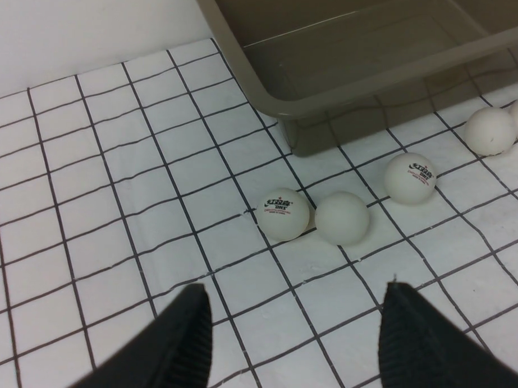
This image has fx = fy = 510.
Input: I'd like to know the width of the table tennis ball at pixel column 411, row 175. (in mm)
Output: 38 millimetres
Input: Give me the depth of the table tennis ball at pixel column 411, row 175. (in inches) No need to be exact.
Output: 15 inches
